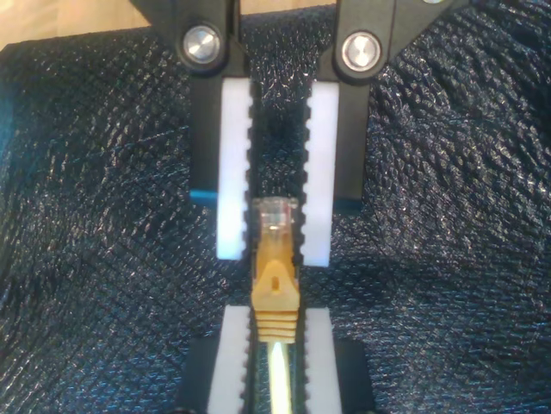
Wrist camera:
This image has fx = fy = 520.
Camera-to-point at 369,211 range? Answer in centimetres. Reply in plain English. -> In camera coordinates, the point at 369,211 has a depth of 40.2 cm.
Camera-to-point at 18,248 range? Answer in centimetres. Reply in plain English. -> In camera coordinates, the point at 18,248 has a depth of 41.6 cm.
Camera-to-point at 448,67 range? Answer in centimetres. Reply in plain English. -> In camera coordinates, the point at 448,67 has a depth of 42.4 cm.
Camera-to-point at 10,105 range? Answer in centimetres. Reply in plain English. -> In camera coordinates, the point at 10,105 has a depth of 44.6 cm.
Camera-to-point at 385,298 range? Answer in centimetres. Reply in plain English. -> In camera coordinates, the point at 385,298 has a depth of 38.5 cm.
Camera-to-point at 122,393 range? Answer in centimetres. Reply in plain English. -> In camera coordinates, the point at 122,393 has a depth of 38.1 cm.
How far does the point at 42,348 lie from the point of view of this shot? Answer in centimetres. Reply in plain English. -> The point at 42,348 has a depth from the camera of 39.5 cm.
Find the distance between the point at 18,248 and the point at 369,211. Answer in centimetres. Reply in plain English. -> The segment joining the point at 18,248 and the point at 369,211 has a length of 27.6 cm.
